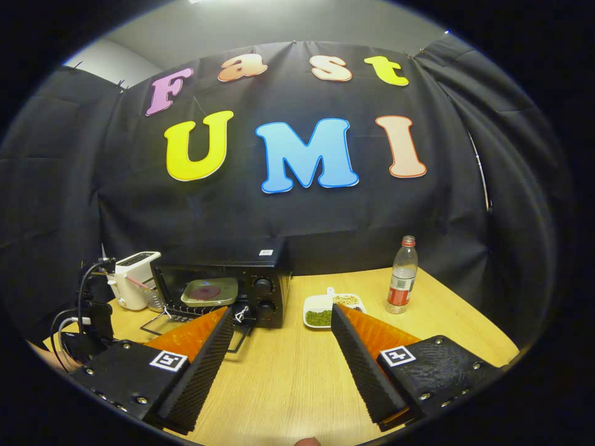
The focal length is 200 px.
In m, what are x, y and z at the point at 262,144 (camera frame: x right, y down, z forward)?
(-0.122, -0.326, 0.667)

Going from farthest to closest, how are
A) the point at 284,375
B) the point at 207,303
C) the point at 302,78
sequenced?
the point at 302,78, the point at 207,303, the point at 284,375

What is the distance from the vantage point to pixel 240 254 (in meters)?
0.470

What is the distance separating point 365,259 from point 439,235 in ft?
1.184

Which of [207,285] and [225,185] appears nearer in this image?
[207,285]

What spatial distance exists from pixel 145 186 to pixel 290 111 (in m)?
0.725

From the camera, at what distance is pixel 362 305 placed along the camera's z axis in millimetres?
459

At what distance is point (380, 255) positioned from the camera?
2.293 ft

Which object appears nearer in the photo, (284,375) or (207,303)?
(284,375)

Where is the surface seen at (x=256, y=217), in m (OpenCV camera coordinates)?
(-0.144, -0.024, 0.697)

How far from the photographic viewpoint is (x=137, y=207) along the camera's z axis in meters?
0.702

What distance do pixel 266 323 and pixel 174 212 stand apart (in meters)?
0.620

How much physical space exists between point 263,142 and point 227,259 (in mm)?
491

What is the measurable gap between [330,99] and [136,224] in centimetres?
106.2

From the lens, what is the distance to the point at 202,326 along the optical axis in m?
0.101

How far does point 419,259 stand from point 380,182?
0.393 m

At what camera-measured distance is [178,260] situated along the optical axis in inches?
16.89

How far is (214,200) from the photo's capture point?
27.40 inches

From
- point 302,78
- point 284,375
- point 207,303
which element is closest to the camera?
point 284,375

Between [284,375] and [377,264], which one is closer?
[284,375]

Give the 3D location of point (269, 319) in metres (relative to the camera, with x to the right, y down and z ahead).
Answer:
(-0.059, 0.252, 0.405)

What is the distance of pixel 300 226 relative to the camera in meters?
0.694

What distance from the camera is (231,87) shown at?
643 mm
